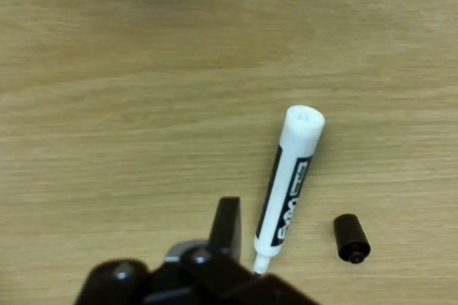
Q: In a top-bottom mirrored copy of this photo, which side shows the small dark cap at [354, 248], left or right?
A: right
Q: The small dark cap at [354, 248] sits toward which compass direction, west or east, if this photo was taken with the camera level and looking south?
A: west
